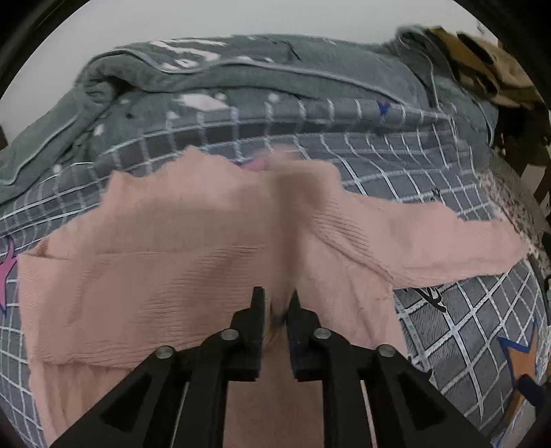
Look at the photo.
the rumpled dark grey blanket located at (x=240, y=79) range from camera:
23 centimetres
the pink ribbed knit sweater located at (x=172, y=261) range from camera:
15 centimetres
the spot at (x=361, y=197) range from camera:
21 centimetres
